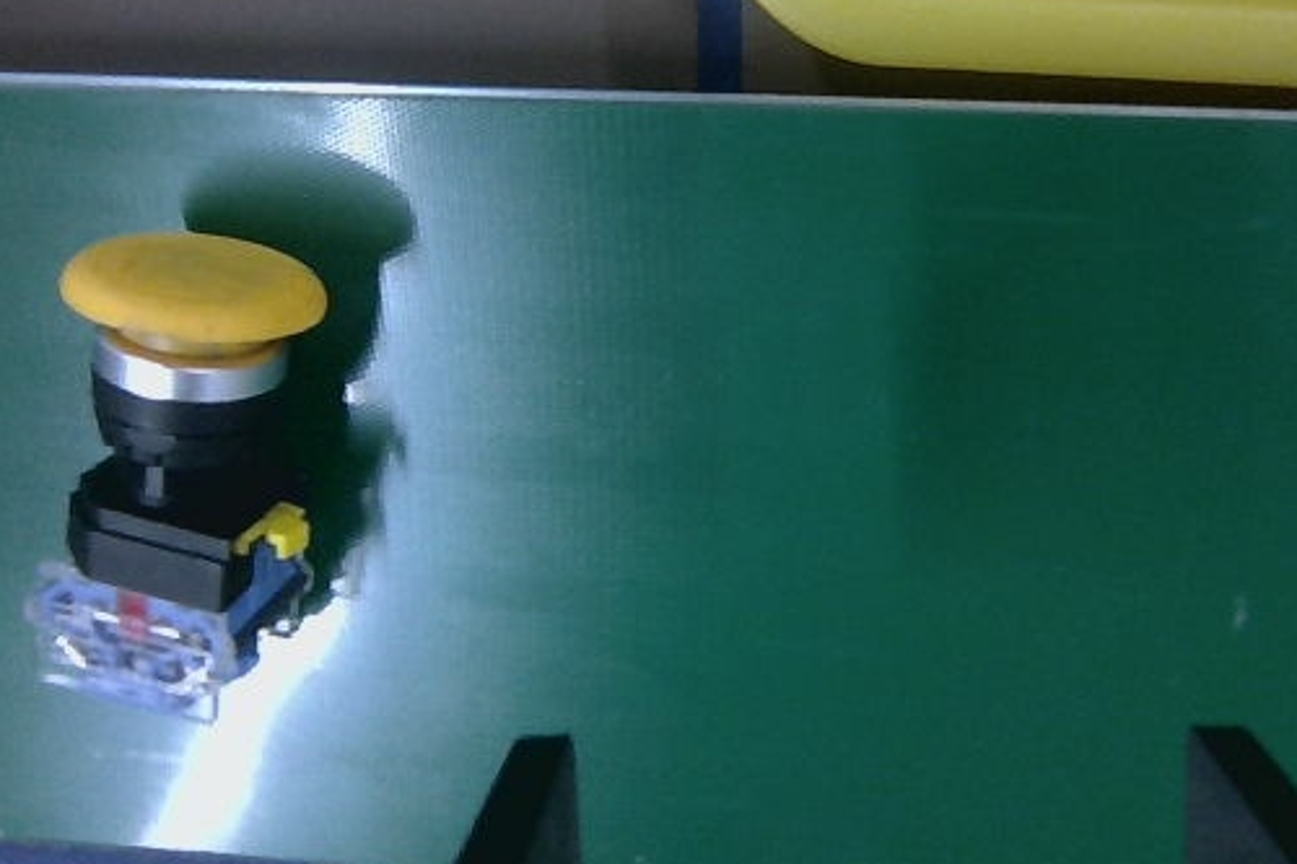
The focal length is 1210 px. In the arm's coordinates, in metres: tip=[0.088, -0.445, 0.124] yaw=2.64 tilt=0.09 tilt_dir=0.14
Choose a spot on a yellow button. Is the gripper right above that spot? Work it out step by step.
Yellow button: pixel (177, 291)
Where the gripper would land: (874, 612)
Gap right in the image: about -0.113 m
Gap up in the image: about 0.062 m
Image right, in the arm's axes = (cos(yaw), sin(yaw)) = (cos(2.64), sin(2.64)) = (-0.877, 0.481)
Image up, in the arm's axes = (-sin(yaw), cos(yaw)) = (-0.481, -0.877)
Move = gap right * image right + gap up * image up = -0.113 * (-0.877, 0.481) + 0.062 * (-0.481, -0.877) = (0.069, -0.109) m
New position = tip + move = (0.088, -0.445) + (0.069, -0.109) = (0.157, -0.554) m
Distance to move = sqrt(0.069^2 + (-0.109)^2) = 0.129 m
Lined up (within 0.02 m)? 0.129 >= 0.02, so no
